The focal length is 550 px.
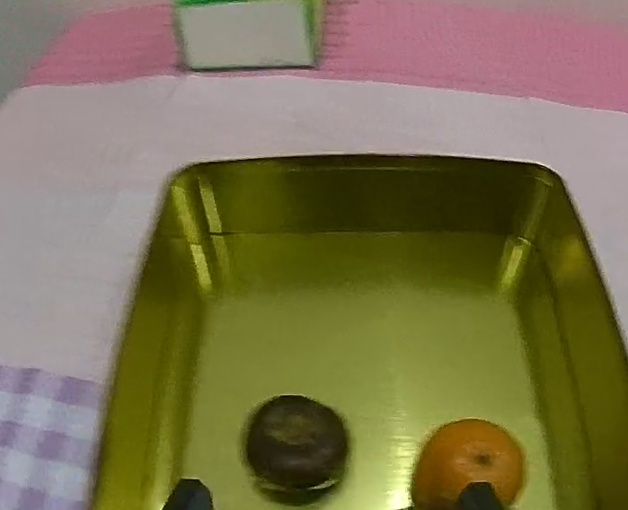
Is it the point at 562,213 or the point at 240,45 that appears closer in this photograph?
the point at 562,213

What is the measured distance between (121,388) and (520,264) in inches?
7.40

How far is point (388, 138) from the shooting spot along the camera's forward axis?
325mm

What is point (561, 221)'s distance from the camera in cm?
22.4

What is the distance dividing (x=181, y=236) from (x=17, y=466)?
4.91 inches

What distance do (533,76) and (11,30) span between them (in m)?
0.527

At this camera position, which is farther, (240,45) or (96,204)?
(240,45)

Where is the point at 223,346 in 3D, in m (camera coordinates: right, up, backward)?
(-0.039, -0.038, -0.232)

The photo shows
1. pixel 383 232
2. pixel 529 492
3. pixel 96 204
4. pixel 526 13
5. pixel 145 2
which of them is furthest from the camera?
pixel 145 2

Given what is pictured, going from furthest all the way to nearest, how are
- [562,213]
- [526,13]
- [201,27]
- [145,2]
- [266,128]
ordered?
1. [145,2]
2. [526,13]
3. [201,27]
4. [266,128]
5. [562,213]

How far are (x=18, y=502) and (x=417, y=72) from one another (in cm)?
35.7

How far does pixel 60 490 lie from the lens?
7.51 inches

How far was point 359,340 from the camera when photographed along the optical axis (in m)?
0.231

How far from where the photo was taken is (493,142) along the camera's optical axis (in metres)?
0.320

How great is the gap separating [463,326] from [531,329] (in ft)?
0.105

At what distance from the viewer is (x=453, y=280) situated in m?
0.250

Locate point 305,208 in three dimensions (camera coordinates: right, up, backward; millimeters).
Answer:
(-4, 22, -259)

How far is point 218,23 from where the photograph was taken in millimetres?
361

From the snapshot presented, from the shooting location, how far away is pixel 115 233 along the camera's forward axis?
282 millimetres

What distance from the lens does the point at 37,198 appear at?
0.309 meters

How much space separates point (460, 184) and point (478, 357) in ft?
0.256

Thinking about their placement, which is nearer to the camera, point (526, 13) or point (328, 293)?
point (328, 293)

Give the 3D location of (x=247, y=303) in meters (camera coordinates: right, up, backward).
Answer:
(-0.030, -0.021, -0.246)
